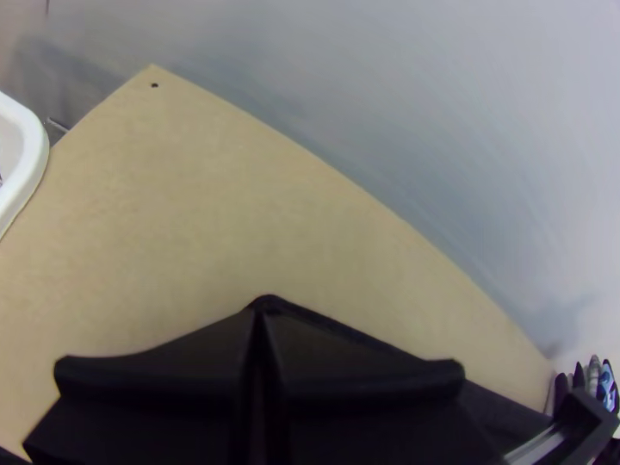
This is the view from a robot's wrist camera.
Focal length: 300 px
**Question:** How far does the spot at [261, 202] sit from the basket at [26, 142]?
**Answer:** Looks like 18.5 cm.

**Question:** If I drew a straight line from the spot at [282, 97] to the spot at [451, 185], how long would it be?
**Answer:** About 26.9 cm apart.

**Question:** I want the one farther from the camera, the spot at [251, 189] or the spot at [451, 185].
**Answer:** Probably the spot at [451, 185].

